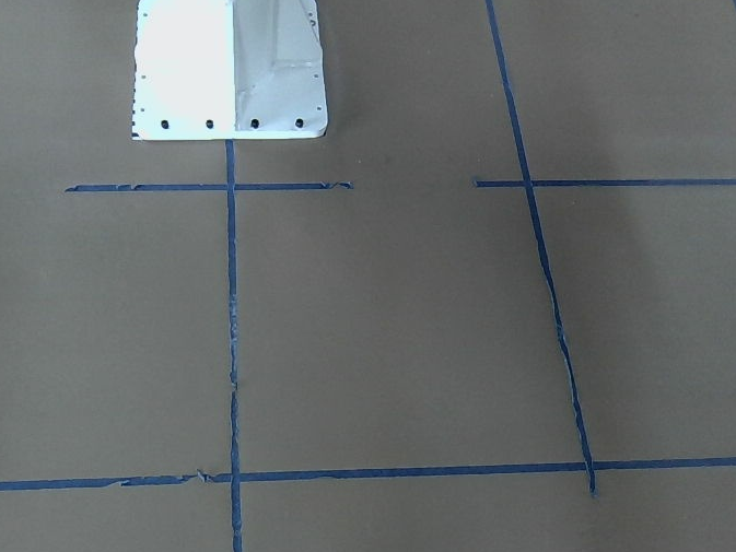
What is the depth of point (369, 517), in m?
0.821
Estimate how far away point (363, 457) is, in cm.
84.8
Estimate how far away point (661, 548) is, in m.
0.820
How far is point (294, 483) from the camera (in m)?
0.836
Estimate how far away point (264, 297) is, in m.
0.928
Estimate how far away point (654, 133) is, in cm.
106.7
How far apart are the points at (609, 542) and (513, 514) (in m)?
0.106
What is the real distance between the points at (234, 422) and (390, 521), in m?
0.206
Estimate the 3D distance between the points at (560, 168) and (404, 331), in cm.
34.3
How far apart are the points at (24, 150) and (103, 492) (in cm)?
49.4
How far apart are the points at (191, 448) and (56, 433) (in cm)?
15.3
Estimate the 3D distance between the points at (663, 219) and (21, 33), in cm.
93.3
